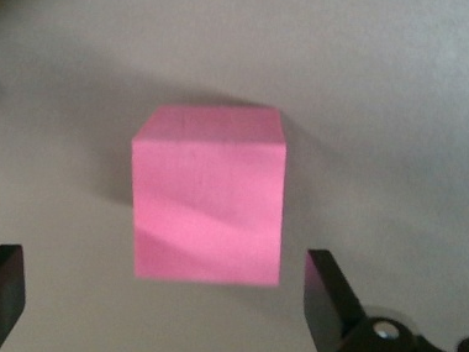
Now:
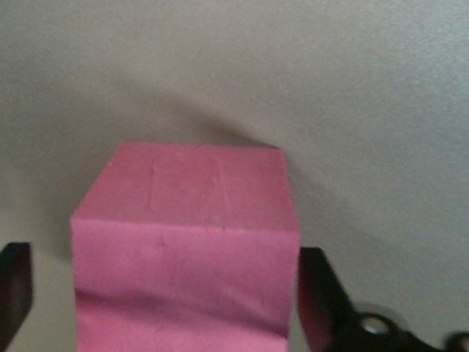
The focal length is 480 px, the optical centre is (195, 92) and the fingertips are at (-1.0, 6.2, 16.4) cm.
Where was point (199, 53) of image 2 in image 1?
[215, 37]
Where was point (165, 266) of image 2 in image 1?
[196, 171]
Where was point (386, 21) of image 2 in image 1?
[350, 10]
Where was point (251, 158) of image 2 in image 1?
[254, 112]
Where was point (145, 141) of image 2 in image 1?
[177, 104]
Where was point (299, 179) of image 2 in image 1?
[294, 131]
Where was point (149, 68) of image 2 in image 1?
[179, 50]
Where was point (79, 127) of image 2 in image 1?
[126, 97]
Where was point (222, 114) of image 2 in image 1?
[233, 84]
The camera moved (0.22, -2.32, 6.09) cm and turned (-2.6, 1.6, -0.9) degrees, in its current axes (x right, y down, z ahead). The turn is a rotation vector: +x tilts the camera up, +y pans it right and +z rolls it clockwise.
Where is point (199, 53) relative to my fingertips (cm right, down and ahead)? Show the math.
Same point in image 1: (215, 37)
Lens distortion: small
Corrected for the turn = (215, 37) rotated by (2.6, -1.6, 0.9) degrees = (203, 15)
Disparity in y = 15 - 53 = -38 px
Pixels from centre = 15 - 92 = -77 px
Depth = (focal length * move down - pixels from centre * move ahead) / disparity = (480 * (-2.32) - (-77) * 6.09) / (-38) = (-1113.6 - (-468.93)) / (-38) = -644.67 / (-38) = 17.0 cm
Right of the camera = (x - centre x) * depth / focal length = (199 - 195) * 17.0 / 480 = 0.1 cm
Down from the camera = (y - centre y) * depth / focal length = (53 - 92) * 17.0 / 480 = -1.4 cm
Offset = (right, down, depth) - fingertips = (0.1, -1.4, 17.0) - (-1.0, 6.2, 16.4) = (1.1, -7.6, 0.6) cm
Is that point where the fingertips would close? no
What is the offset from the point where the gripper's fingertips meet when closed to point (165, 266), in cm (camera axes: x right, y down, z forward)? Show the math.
Same point in image 1: (196, 171)
Lens distortion: small
Corrected for the turn = (196, 171) rotated by (2.6, -1.6, 0.9) degrees = (182, 149)
Disparity in y = 149 - 266 = -117 px
Pixels from centre = 149 - 92 = 57 px
Depth = (focal length * move down - pixels from centre * move ahead) / disparity = (480 * (-2.32) - 57 * 6.09) / (-117) = (-1113.6 - 347.13) / (-117) = -1460.73 / (-117) = 12.5 cm
Right of the camera = (x - centre x) * depth / focal length = (165 - 195) * 12.5 / 480 = -0.8 cm
Down from the camera = (y - centre y) * depth / focal length = (266 - 92) * 12.5 / 480 = 4.5 cm
Offset = (right, down, depth) - fingertips = (-0.8, 4.5, 12.5) - (-1.0, 6.2, 16.4) = (0.2, -1.7, -3.9) cm
Is that point where the fingertips would close? no
